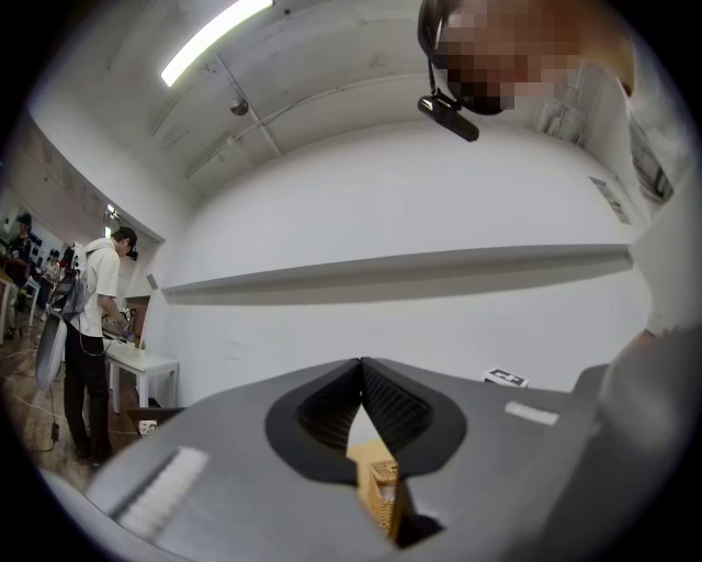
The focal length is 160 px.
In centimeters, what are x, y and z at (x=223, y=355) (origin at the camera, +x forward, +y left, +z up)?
(88.1, 86.6, -50.7)

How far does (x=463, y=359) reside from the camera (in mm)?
582

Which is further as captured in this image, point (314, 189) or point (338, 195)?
point (314, 189)

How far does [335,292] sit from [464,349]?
2.186 feet

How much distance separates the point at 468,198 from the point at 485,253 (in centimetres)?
32.2

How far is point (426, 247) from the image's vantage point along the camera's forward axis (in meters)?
0.657

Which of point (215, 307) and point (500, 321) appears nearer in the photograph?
point (500, 321)

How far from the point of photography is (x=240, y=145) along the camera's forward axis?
53.43 inches

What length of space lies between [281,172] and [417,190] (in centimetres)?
125.9

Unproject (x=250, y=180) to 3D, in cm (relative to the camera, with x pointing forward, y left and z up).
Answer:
(149.9, 113.0, 109.3)

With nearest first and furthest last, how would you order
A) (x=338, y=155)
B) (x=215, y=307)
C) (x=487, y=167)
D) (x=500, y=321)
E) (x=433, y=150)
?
(x=500, y=321), (x=487, y=167), (x=433, y=150), (x=215, y=307), (x=338, y=155)

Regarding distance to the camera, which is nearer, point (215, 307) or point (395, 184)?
point (395, 184)

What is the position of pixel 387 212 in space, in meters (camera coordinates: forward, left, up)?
(0.792, -0.176, 0.338)

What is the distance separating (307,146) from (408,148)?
1102 millimetres

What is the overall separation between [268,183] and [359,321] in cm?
145.4

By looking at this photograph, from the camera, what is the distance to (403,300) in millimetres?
752

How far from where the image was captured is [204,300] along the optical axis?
3.753 feet

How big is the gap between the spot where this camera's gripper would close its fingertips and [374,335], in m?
0.653

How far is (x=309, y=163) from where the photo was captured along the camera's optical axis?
125.2 cm

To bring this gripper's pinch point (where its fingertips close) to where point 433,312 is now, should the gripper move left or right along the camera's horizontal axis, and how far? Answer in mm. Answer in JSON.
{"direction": "right", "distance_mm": 356}

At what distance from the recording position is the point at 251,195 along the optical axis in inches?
51.34

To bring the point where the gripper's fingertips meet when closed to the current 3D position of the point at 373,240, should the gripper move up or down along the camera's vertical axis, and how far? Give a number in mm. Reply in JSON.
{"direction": "up", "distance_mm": 229}

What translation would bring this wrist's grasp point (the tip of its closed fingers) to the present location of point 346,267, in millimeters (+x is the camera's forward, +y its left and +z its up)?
(671, 41, 111)

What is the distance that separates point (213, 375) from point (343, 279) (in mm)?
1125

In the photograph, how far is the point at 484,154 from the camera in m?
0.824

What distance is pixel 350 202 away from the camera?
2.924ft

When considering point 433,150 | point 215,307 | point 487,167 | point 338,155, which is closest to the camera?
point 487,167
